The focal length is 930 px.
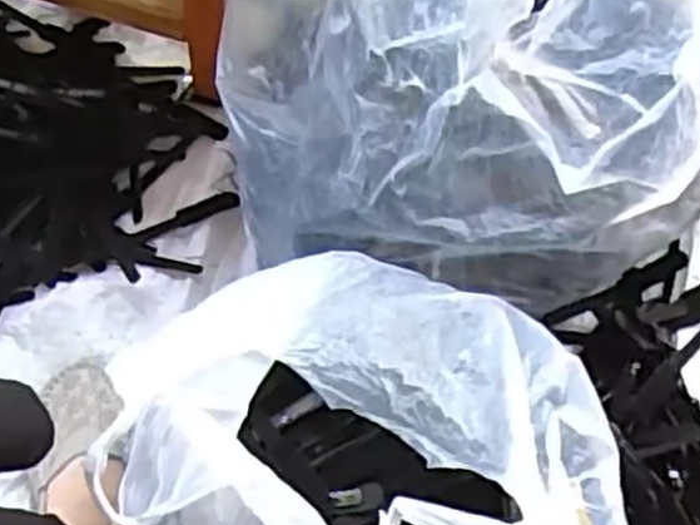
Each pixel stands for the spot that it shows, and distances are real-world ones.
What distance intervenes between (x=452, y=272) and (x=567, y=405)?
142mm

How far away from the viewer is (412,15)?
63.9cm

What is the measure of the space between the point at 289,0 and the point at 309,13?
0.74 inches

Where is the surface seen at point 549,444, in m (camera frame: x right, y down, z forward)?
(0.115, 0.106, 0.553)

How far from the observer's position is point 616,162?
0.641 meters

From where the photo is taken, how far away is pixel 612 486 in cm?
55.6

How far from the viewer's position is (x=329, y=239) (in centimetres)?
65.4

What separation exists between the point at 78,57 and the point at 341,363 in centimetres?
43.4

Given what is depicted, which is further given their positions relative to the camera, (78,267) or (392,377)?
(78,267)

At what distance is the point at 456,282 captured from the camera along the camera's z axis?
68.2 centimetres

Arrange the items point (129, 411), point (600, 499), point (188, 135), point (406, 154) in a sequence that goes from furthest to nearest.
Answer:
point (188, 135), point (406, 154), point (600, 499), point (129, 411)

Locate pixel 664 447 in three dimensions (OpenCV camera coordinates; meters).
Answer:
(0.220, 0.132, 0.679)

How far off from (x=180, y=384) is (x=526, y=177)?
28.4cm

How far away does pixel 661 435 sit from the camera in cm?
68.6

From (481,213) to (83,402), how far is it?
31.5 centimetres

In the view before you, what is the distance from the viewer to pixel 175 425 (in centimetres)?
49.8

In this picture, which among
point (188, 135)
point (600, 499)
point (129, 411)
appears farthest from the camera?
point (188, 135)

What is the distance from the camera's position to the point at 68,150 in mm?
769

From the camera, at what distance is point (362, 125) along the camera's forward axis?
627 millimetres

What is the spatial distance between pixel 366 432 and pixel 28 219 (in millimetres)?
347

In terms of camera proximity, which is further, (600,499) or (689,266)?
(689,266)

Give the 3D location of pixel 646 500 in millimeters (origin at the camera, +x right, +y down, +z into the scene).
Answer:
(202, 164, 656)

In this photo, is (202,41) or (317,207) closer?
(317,207)
